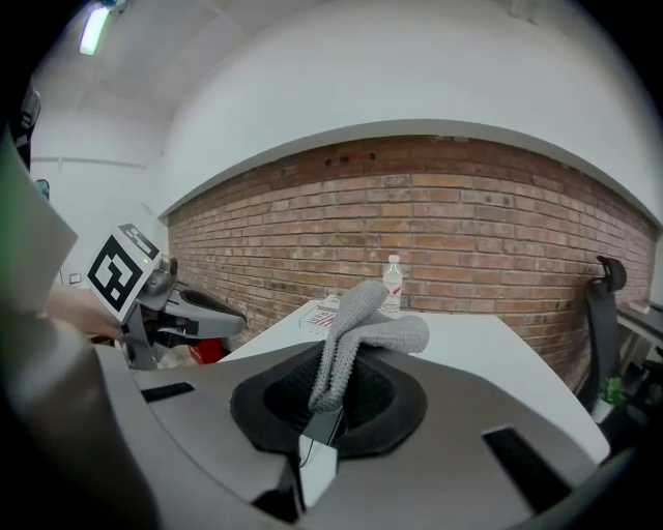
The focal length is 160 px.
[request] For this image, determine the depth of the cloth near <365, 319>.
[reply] ~9.7 cm
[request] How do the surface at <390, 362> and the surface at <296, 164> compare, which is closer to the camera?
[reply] the surface at <390, 362>
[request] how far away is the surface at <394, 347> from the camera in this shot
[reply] ~8.6 cm
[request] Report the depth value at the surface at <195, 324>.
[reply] ~13.5 cm
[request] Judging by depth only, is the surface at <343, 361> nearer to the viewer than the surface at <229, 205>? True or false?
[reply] true
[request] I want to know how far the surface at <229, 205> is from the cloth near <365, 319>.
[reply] ~115.3 cm
